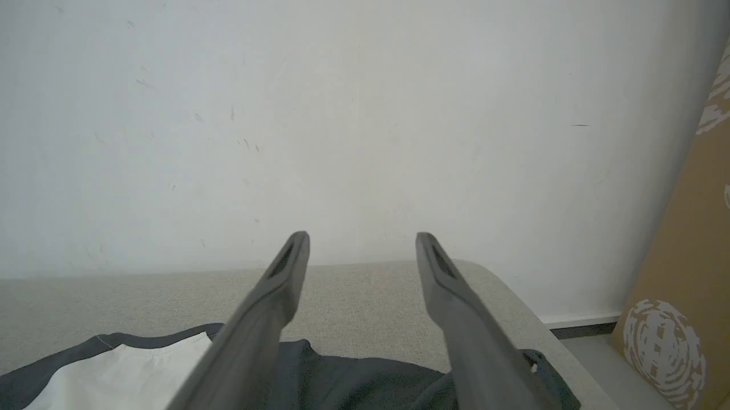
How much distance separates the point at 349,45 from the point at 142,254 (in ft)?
1.992

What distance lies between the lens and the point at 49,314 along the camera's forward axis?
0.366m

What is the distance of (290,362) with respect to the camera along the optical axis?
286 mm

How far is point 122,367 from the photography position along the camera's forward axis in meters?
0.285

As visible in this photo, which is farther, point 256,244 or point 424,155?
point 256,244

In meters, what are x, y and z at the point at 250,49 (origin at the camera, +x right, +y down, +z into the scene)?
(-0.182, -0.254, 0.456)

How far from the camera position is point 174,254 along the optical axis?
0.606 metres

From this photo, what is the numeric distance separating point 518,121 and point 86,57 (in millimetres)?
760

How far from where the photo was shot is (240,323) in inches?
2.84

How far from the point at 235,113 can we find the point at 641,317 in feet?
3.172

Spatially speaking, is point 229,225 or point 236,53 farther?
point 229,225

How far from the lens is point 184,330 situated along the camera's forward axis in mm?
334

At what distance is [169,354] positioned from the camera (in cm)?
30.1

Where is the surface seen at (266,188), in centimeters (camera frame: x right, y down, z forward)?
(-19.0, -3.1, 55.7)

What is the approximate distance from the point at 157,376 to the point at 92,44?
52.7 cm

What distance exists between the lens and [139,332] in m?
0.332

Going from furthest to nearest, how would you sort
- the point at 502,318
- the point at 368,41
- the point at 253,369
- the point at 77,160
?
the point at 77,160 > the point at 368,41 > the point at 502,318 > the point at 253,369

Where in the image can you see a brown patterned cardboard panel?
(684, 285)
